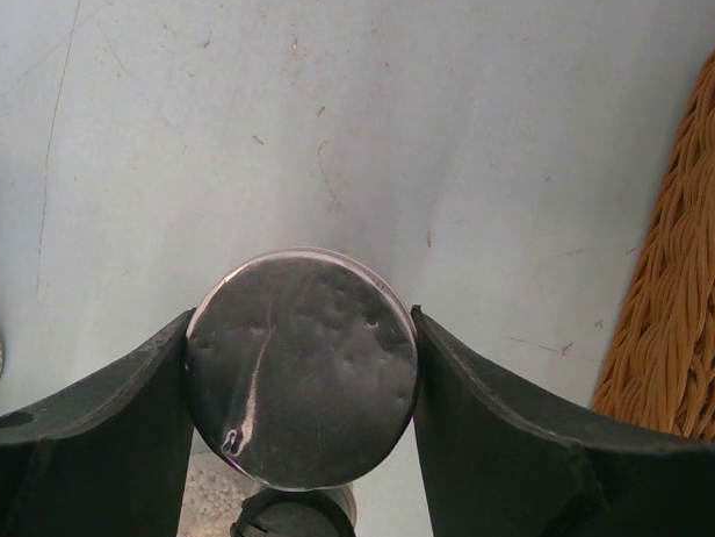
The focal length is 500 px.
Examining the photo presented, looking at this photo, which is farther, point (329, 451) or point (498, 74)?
point (498, 74)

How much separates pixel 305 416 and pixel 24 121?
0.26 meters

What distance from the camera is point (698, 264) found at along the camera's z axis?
0.20 meters

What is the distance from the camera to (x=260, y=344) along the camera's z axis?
0.12 m

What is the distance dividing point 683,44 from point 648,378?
171mm

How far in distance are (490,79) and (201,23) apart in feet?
0.52

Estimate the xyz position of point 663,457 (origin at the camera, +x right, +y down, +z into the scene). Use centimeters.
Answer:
(2.7, 1.7, 4.7)

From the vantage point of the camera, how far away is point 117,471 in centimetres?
7.6

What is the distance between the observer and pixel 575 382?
263 mm

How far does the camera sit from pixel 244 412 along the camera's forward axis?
0.12 metres

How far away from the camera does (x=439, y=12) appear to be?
267 millimetres

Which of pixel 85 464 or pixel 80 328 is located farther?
pixel 80 328

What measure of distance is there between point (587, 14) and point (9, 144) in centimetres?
32.2

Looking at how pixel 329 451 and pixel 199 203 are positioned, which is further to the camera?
pixel 199 203

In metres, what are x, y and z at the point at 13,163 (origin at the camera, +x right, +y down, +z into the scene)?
(-0.197, -0.060, 0.267)

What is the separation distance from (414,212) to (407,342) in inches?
6.22

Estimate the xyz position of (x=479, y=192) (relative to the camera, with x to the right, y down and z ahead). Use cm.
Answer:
(6.2, -3.9, 26.5)

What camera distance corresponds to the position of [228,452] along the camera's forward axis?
0.377ft

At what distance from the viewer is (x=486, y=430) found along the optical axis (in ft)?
0.28

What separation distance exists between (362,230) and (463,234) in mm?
52

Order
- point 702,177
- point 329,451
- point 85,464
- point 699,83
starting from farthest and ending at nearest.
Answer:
point 699,83 → point 702,177 → point 329,451 → point 85,464

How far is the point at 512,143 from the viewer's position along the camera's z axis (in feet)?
0.87

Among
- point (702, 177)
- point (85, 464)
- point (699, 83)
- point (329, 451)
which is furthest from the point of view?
point (699, 83)
